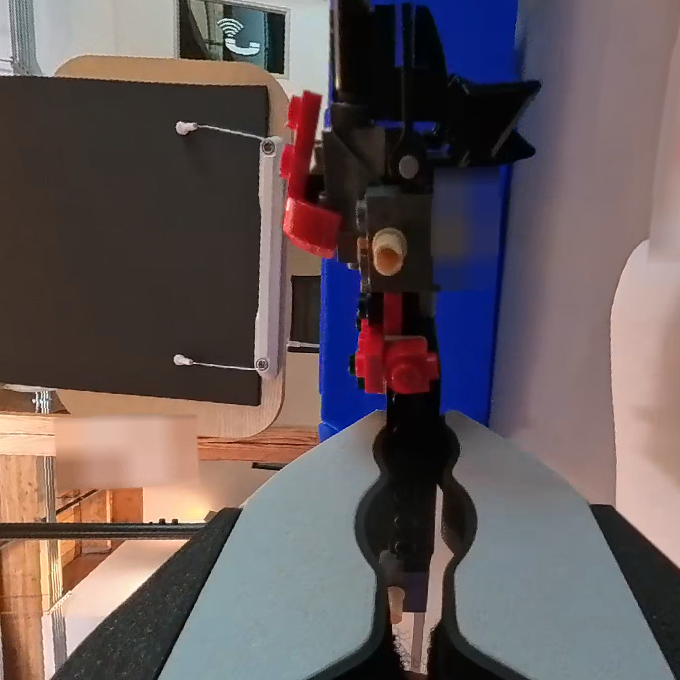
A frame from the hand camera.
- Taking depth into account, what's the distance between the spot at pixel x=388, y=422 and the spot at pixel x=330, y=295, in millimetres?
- It's about 206mm.
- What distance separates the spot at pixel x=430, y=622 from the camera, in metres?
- 0.432m or so.
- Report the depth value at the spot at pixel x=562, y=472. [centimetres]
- Somewhere near 21.5cm.
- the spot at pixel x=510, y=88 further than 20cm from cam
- Nope
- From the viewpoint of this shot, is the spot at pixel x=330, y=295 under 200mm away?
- Nope
